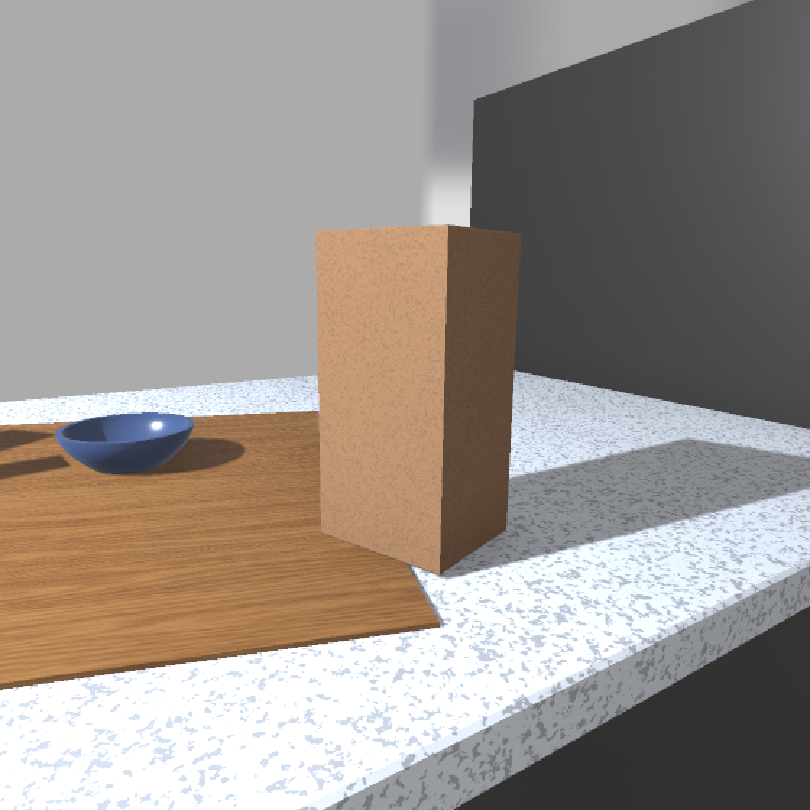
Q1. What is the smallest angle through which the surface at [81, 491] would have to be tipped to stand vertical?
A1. approximately 90 deg

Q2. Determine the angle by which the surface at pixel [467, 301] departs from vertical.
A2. approximately 0 deg

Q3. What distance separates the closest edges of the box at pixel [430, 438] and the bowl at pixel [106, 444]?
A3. approximately 0.145 m

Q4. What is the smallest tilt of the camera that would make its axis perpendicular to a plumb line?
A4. approximately 12 deg

